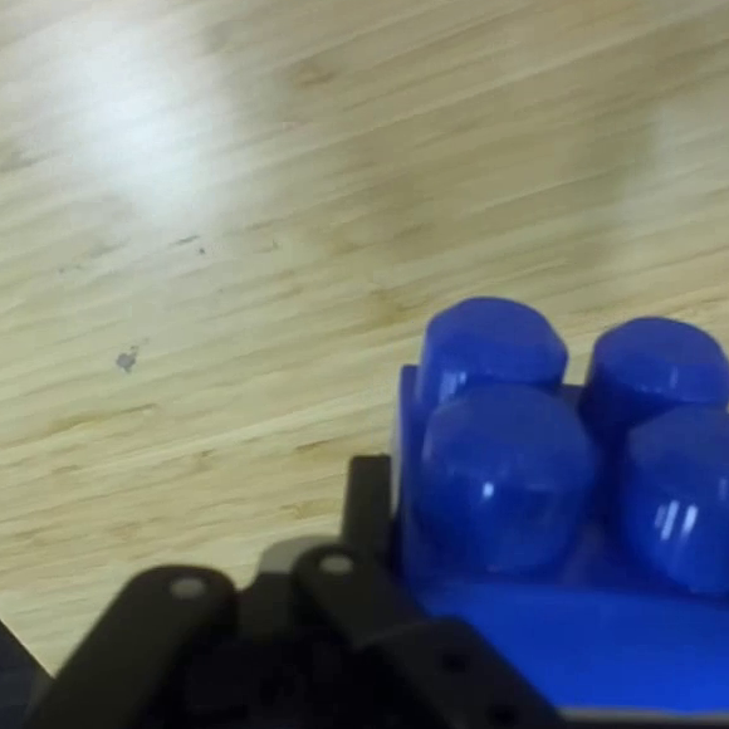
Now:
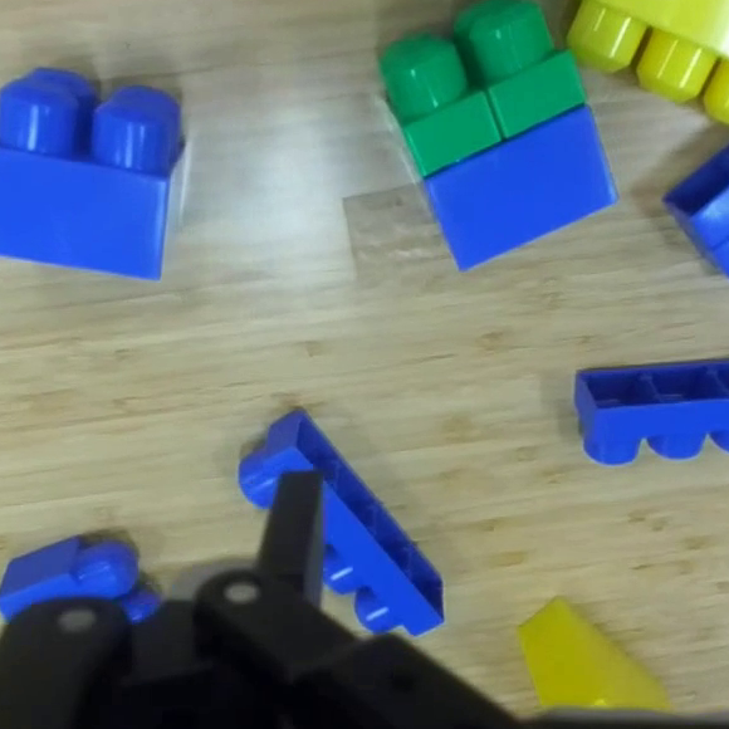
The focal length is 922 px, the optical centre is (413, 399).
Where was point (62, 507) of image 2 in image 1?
hidden
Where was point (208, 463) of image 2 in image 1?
out of view
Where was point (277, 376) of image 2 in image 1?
out of view
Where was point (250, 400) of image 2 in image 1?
out of view
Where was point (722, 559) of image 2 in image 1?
out of view
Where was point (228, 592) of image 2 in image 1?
on the gripper
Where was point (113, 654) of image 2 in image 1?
on the gripper
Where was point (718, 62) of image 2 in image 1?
out of view
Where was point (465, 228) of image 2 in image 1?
out of view
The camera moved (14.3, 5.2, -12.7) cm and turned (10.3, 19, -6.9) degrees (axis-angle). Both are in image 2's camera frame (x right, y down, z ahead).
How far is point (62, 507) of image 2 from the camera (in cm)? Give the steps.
In image 1: hidden, so can't triangulate
Depth by eye ≈ 44.2 cm
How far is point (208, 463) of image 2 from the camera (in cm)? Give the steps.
In image 1: out of view, so can't triangulate
Depth by eye ≈ 44.1 cm
